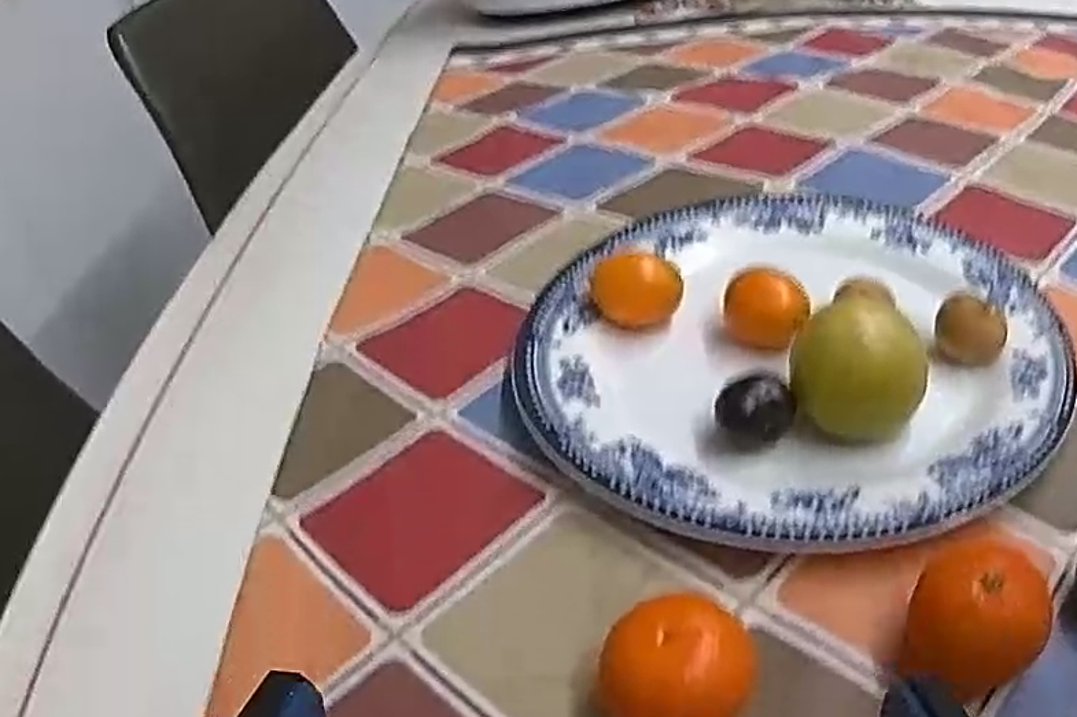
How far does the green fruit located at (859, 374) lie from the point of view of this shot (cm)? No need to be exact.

The depth is 26 centimeters.

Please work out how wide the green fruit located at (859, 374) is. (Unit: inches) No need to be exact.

It's about 2 inches across.

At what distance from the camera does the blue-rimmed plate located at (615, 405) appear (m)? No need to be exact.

I'd say 0.31 meters.

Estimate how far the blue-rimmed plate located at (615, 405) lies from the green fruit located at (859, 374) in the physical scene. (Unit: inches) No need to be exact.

About 4 inches, straight-line.

